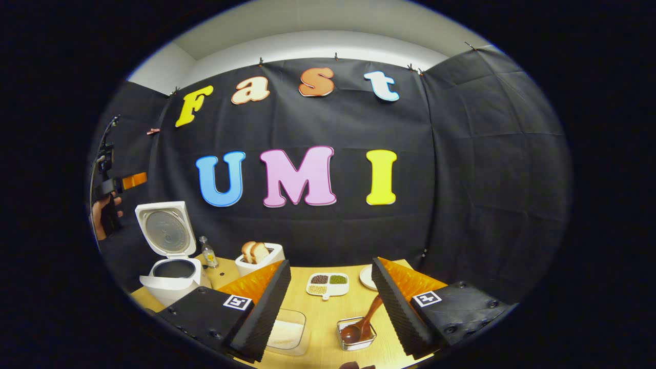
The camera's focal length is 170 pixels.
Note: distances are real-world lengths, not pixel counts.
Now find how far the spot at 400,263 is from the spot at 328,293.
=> Around 0.358 m.
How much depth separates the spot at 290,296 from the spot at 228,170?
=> Around 0.307 m.
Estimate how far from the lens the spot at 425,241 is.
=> Around 0.804 m.
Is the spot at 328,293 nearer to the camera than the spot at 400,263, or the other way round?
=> The spot at 328,293.
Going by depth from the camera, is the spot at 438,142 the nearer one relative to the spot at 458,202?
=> No.
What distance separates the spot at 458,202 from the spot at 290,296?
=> Around 0.894 m.
